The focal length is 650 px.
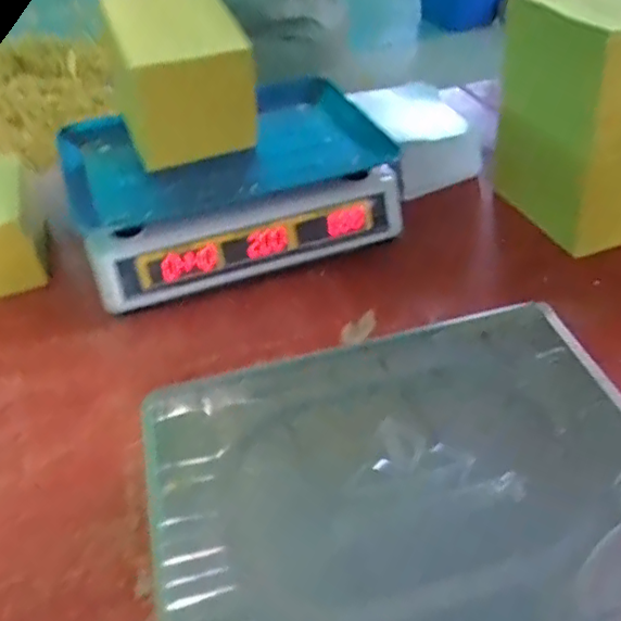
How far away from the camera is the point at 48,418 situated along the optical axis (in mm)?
567

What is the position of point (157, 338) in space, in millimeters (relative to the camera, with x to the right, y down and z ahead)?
(-146, 26, 623)

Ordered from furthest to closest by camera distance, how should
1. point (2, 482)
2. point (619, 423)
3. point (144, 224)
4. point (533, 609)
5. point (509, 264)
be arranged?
point (509, 264)
point (144, 224)
point (2, 482)
point (619, 423)
point (533, 609)

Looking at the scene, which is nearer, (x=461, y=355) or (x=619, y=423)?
(x=619, y=423)

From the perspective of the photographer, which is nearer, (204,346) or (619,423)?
(619,423)

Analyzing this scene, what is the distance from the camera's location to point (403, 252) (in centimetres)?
70.9

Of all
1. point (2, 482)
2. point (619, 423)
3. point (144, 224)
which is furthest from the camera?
point (144, 224)

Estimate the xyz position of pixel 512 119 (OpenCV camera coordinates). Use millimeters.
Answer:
(308, -290, 994)

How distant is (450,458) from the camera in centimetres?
39.2

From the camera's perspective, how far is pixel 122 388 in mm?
585

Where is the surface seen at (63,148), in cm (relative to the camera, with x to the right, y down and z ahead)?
(-26.3, -17.3, 69.6)

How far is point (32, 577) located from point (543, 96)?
0.80m

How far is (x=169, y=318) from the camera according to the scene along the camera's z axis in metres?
0.64

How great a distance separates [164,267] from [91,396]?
0.14 m

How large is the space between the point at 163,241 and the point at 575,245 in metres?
1.01

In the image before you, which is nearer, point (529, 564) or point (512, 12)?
point (529, 564)

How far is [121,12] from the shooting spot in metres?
0.65

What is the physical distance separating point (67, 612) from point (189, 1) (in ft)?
1.75

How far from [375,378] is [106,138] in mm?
455

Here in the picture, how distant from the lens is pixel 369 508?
1.210ft

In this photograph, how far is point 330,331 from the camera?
627mm

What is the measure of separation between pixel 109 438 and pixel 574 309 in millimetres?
443

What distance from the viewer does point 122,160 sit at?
2.246ft
